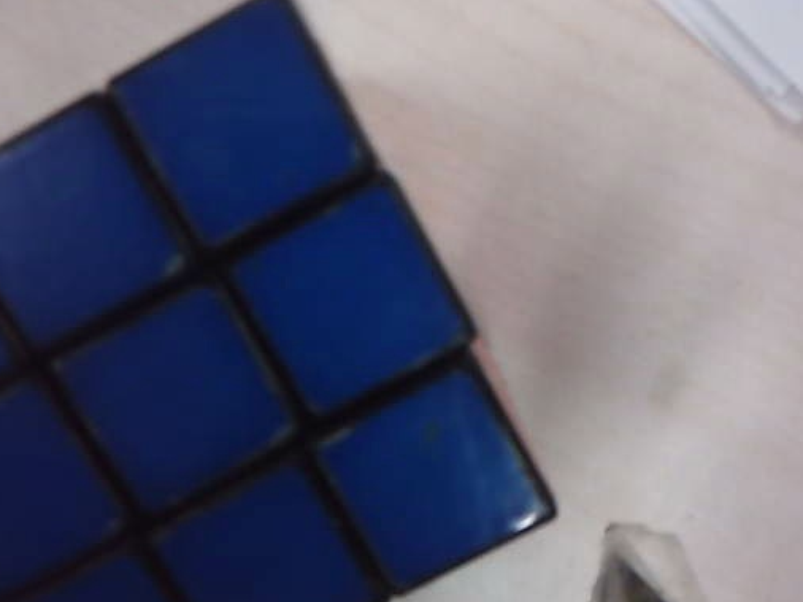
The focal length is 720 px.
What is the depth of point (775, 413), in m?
0.132
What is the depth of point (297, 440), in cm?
6.9
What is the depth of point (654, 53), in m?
0.120
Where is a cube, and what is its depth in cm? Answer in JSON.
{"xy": [175, 393], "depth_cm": 6.8}
